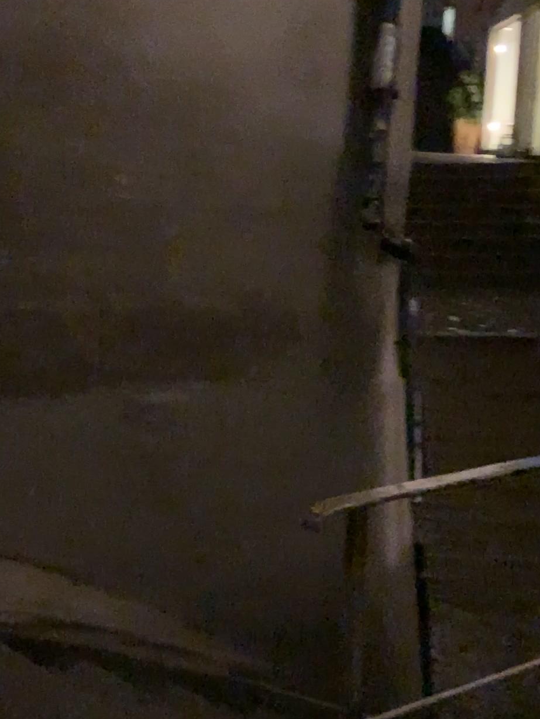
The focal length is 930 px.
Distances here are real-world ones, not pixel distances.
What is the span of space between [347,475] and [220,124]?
1.43 metres

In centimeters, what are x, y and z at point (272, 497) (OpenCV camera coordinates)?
(1, 55, 368)

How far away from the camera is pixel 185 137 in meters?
3.25

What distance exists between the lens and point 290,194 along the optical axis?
3400 mm

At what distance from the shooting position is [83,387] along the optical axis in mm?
3369

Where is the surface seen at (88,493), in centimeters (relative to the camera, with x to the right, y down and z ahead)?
(-68, 50, 346)

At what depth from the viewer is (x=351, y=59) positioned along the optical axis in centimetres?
333

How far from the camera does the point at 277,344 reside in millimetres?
3530

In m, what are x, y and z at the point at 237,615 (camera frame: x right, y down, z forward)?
(-0.13, 1.04, 3.74)

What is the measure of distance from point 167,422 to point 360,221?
1.03 metres

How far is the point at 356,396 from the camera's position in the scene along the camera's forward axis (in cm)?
365

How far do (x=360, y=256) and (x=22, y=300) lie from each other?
1.24 m

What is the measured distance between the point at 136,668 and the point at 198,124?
1.87 metres

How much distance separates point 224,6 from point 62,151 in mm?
725

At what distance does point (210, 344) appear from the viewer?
3.46 meters

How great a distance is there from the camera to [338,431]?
367 cm

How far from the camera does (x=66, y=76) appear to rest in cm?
310
